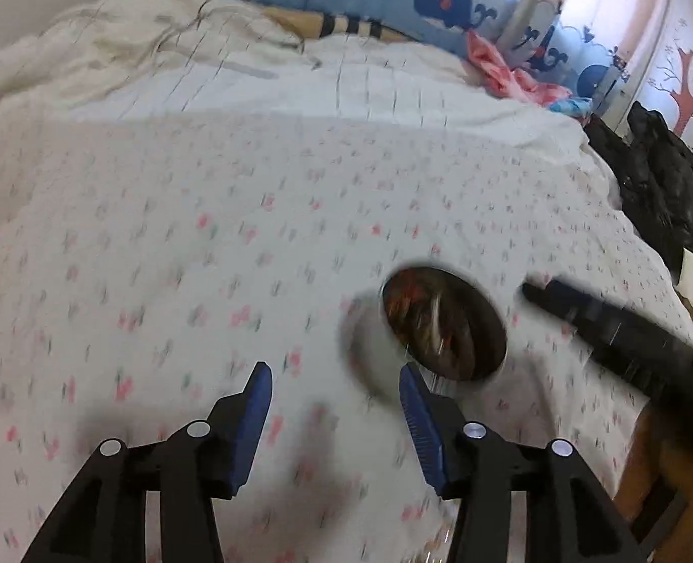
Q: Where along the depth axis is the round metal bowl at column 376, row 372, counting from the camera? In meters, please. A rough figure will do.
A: 0.18 meters
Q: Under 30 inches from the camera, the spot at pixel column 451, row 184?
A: Yes
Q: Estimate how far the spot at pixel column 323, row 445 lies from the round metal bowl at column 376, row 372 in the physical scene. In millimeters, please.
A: 55 millimeters
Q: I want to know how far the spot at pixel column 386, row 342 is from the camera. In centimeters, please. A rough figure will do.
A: 17 centimeters
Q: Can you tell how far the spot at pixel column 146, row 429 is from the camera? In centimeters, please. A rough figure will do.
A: 14 centimeters
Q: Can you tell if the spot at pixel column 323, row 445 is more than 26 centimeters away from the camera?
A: No
